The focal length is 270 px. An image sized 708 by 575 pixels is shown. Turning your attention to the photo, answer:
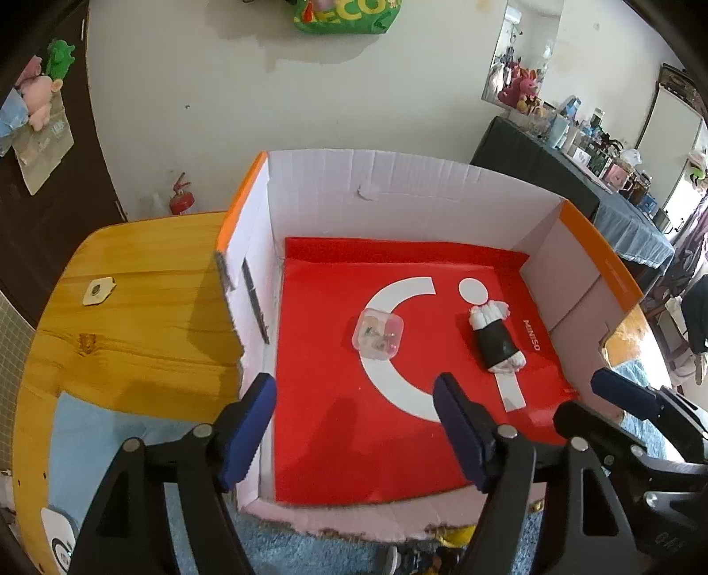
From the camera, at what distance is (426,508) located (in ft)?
0.393

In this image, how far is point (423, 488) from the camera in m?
0.140

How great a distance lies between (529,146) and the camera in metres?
0.725

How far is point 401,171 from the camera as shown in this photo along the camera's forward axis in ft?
0.617

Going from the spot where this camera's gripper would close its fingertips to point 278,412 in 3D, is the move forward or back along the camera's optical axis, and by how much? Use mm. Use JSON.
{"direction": "forward", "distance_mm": 35}

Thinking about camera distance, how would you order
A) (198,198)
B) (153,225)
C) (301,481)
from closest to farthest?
(301,481) < (153,225) < (198,198)

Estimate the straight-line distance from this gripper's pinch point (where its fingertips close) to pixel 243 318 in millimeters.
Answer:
68

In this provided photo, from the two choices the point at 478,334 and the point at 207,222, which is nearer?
the point at 478,334

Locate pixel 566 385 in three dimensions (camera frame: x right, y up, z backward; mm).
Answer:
(196, -72, -188)

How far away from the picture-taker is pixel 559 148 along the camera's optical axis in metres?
0.733

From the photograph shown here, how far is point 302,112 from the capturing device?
0.849 m

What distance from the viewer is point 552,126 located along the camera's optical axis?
2.251 feet

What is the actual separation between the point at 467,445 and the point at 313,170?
0.190 m

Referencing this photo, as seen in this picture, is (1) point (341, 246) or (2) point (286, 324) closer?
(2) point (286, 324)

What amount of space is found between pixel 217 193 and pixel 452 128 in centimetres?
110.7

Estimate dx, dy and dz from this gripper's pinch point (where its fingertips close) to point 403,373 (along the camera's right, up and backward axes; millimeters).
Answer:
(36, -14, -61)

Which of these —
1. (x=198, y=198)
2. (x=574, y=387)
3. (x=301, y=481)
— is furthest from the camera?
(x=198, y=198)

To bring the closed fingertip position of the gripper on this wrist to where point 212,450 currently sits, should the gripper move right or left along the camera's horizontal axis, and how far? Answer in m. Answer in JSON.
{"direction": "left", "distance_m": 0.044}

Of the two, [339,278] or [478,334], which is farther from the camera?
[339,278]

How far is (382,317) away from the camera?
0.200 meters

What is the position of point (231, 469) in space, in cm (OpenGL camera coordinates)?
(-3.6, -4.8, -6.4)

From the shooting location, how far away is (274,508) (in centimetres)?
11.3

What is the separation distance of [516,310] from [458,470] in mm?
169

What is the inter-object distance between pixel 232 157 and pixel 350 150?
1.080m

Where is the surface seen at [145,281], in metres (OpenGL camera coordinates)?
(-0.220, 0.027, -0.224)

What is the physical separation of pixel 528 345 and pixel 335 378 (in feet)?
0.589

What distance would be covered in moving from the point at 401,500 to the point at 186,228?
1.137ft
